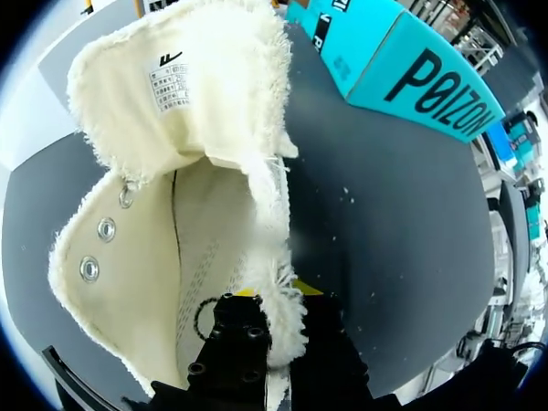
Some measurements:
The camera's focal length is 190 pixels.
<question>What's the distance to the point at <314, 184> from the camera position in centimetres? Round it. Number only.</question>
<answer>17</answer>
<question>Need depth of the point at <293, 159> from the camera. (Unit: centimetres) Round it. Number only.</question>
<answer>18</answer>
<question>For the log: distance between the point at <293, 159> and the point at <338, 137> in centimetres? Round it. Number only.</question>
<answer>6</answer>
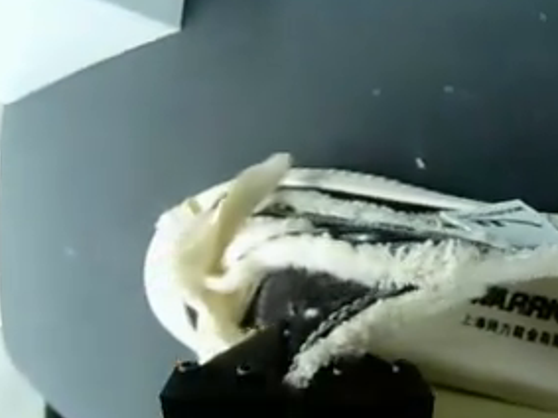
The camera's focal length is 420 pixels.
<question>What's the distance to the point at <397, 186> from the camera position in centimetres? Round it. Number only.</question>
<answer>17</answer>
<question>Need depth of the point at <18, 389> from the camera. (Unit: centimetres) Round it. Number only.</question>
<answer>118</answer>
<question>For the log: distance between the point at <466, 389> and the point at <397, 186> in centimetres? Round it. Number only.</question>
<answer>9</answer>
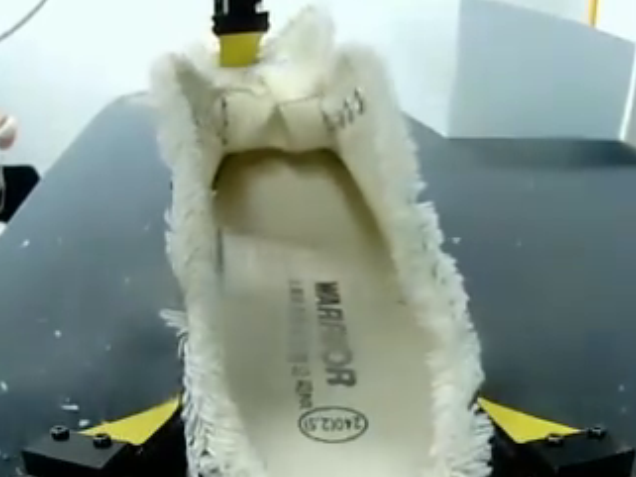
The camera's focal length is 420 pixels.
<question>What's the distance to the insole at <321, 331> from the camera position in centimetres? Round it. Number only.</question>
<answer>13</answer>
<question>Need depth of the point at <565, 74> from the camera. (Unit: centimetres) Round it. Number only.</question>
<answer>38</answer>
<question>For the log: distance between the point at <607, 349> and the insole at <321, 331> in centimetres? Round it. Number only.</question>
<answer>13</answer>
